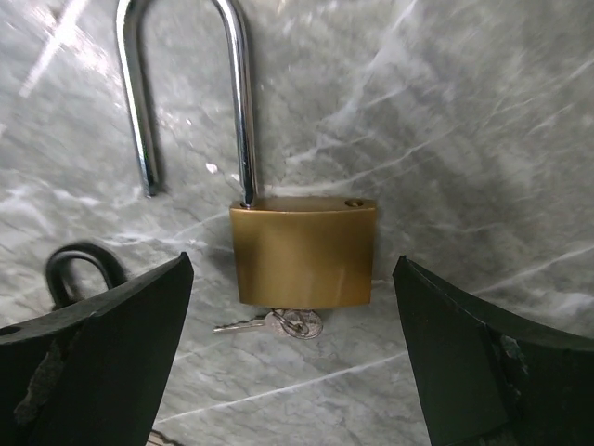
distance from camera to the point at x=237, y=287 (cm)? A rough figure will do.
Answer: 17 cm
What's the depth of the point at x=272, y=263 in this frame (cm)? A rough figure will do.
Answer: 15 cm
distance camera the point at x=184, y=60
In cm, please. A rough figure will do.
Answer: 13 cm
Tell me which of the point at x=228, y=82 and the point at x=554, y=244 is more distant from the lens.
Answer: The point at x=554, y=244
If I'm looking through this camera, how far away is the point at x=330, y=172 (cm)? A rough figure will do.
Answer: 15 cm
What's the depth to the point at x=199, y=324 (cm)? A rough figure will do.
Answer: 18 cm
